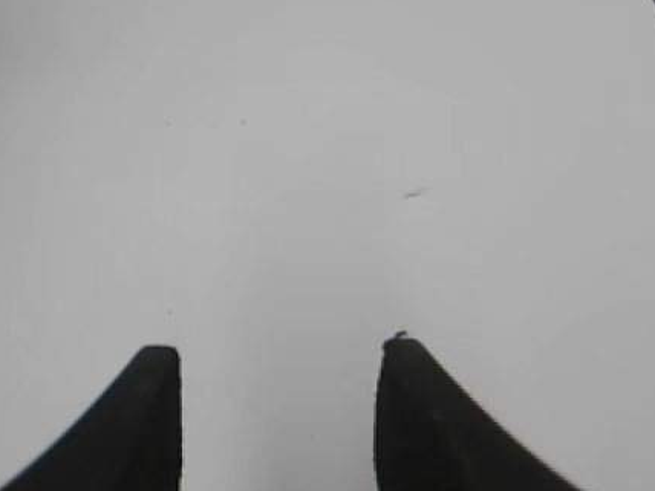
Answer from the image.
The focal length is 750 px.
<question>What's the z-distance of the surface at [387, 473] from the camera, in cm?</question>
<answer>11 centimetres</answer>
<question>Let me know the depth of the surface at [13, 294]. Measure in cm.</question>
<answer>35 centimetres</answer>
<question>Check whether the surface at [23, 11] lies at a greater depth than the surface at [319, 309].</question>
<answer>yes</answer>
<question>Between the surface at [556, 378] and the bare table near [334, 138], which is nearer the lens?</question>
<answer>the surface at [556, 378]</answer>
